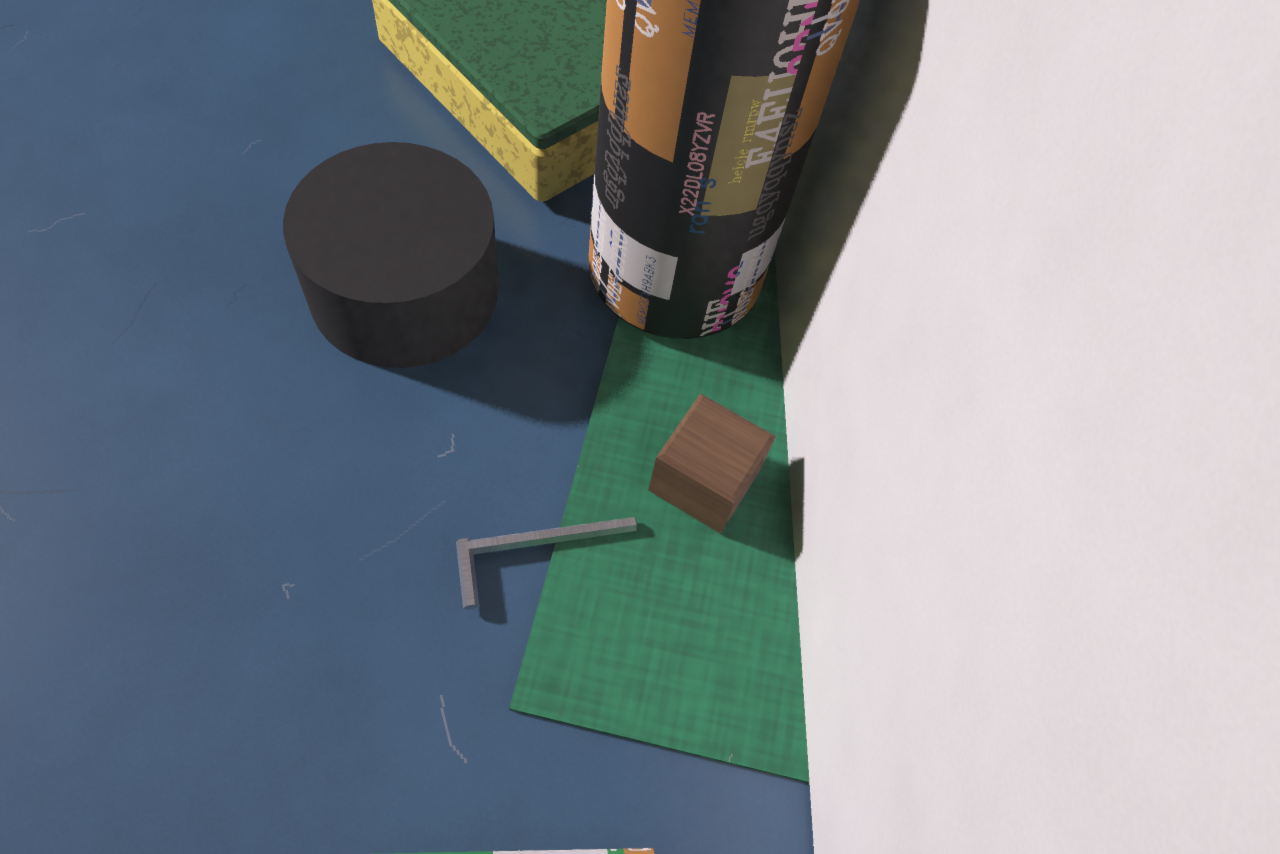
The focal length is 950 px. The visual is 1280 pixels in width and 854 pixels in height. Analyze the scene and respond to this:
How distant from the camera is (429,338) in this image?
259mm

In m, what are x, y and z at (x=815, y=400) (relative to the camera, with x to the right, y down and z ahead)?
(0.044, -0.007, 0.238)

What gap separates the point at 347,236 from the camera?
0.816ft

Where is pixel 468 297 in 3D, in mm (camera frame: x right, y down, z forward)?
(-46, -35, 256)

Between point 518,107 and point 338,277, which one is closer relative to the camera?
point 338,277

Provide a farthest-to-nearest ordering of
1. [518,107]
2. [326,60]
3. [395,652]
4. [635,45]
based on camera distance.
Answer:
[326,60] > [518,107] > [395,652] > [635,45]

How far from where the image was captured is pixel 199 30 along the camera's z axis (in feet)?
1.058

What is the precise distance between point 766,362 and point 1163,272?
0.179m

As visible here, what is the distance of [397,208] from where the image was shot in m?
0.255

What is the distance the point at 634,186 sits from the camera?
0.228m

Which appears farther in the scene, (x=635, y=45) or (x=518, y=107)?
(x=518, y=107)

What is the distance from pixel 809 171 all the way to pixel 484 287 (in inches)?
3.71

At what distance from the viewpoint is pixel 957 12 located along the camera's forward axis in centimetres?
16.0

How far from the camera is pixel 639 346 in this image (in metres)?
0.277

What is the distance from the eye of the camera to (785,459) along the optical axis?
0.864 ft

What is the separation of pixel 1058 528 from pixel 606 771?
5.45 inches

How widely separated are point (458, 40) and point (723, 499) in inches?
6.45
